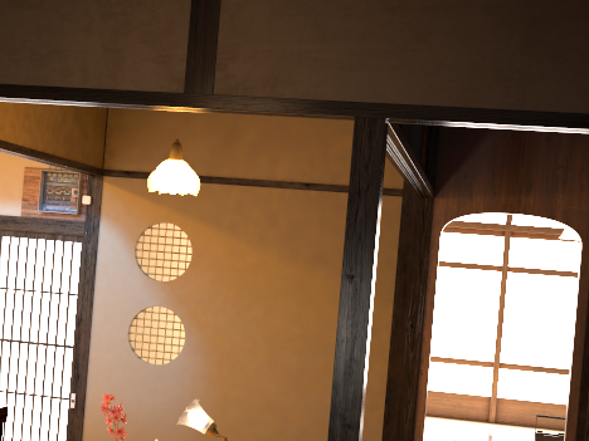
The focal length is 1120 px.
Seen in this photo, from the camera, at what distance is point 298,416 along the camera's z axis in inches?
302

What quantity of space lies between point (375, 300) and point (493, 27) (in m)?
4.07

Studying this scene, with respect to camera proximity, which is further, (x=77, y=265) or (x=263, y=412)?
(x=77, y=265)

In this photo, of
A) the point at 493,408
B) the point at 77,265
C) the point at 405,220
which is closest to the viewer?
the point at 405,220

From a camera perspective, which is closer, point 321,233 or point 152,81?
point 152,81

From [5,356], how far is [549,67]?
7.34m

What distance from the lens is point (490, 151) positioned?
756 cm

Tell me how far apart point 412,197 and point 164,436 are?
7.93 feet

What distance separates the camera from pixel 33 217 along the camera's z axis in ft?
26.4

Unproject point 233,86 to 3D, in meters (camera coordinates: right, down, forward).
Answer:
(-0.21, -0.46, 3.86)

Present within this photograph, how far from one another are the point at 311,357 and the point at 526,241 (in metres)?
8.73

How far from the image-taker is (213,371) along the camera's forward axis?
25.6 ft

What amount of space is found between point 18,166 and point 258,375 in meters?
2.33

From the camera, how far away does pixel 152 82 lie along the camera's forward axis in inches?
154

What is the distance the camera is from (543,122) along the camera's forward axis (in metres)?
3.68

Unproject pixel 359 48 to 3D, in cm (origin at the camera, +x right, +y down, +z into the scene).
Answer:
(22, -58, 380)

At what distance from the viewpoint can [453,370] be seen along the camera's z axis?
15.7 m

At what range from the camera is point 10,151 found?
21.0ft

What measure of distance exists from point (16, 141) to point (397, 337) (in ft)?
9.37

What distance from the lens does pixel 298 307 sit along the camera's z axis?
25.3ft

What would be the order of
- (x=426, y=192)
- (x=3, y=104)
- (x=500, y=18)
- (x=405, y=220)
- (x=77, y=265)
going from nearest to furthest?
1. (x=500, y=18)
2. (x=3, y=104)
3. (x=426, y=192)
4. (x=405, y=220)
5. (x=77, y=265)

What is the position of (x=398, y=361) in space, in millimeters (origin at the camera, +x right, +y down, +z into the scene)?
(703, 958, 7575)
